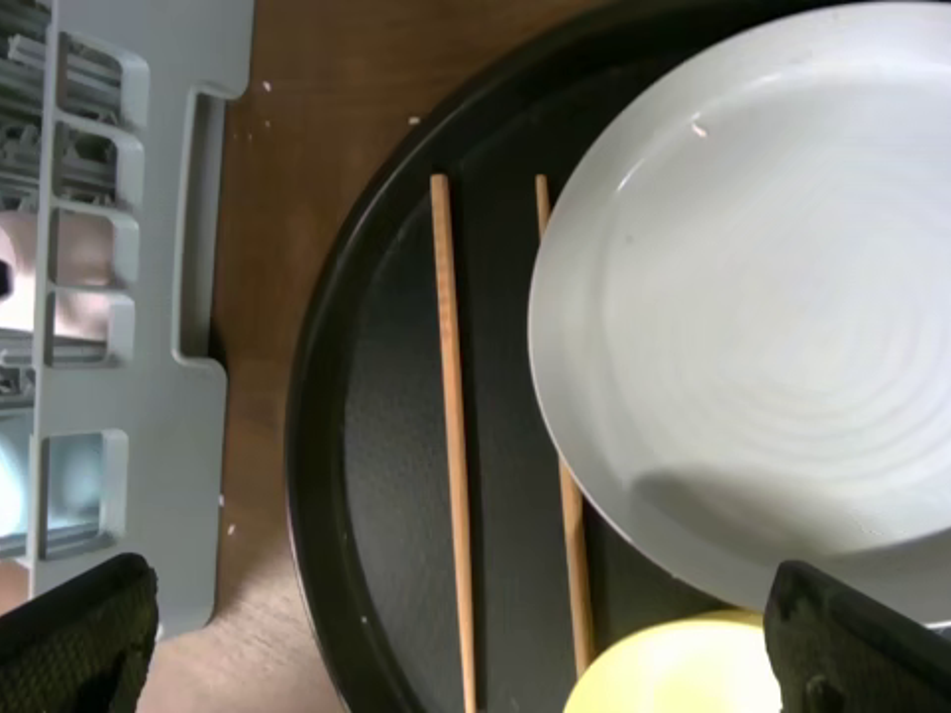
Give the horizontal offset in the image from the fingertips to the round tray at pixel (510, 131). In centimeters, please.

2.1 centimeters right

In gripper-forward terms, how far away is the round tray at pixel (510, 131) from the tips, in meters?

0.218 meters

